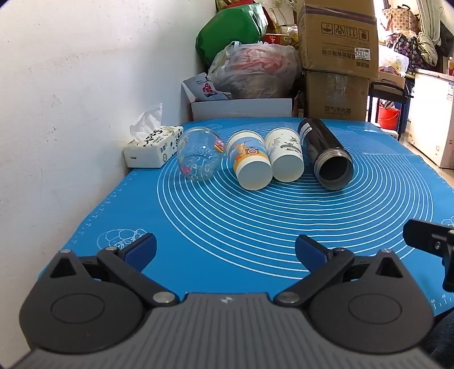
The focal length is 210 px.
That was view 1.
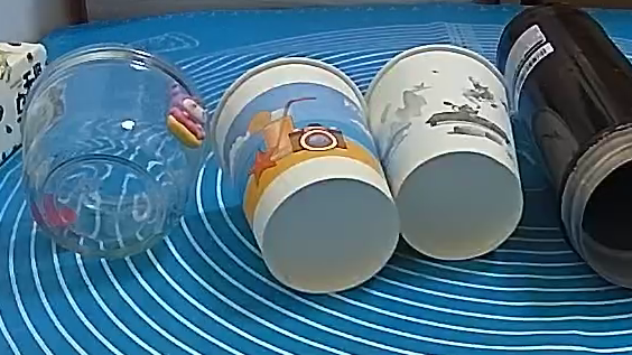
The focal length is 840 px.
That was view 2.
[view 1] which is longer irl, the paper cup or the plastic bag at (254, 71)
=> plastic bag
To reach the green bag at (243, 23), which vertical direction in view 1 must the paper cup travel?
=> up
